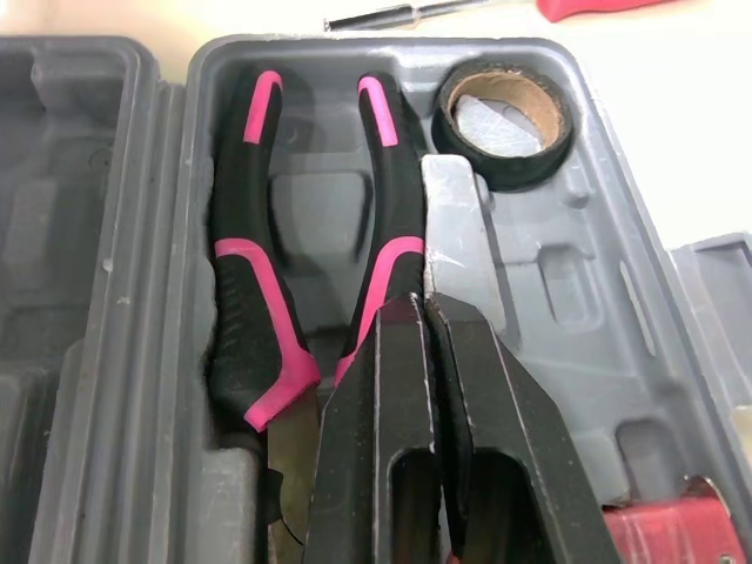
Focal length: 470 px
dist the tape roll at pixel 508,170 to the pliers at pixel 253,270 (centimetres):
7.1
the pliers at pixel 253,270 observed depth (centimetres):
10.2
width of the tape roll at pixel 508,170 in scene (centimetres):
3.9
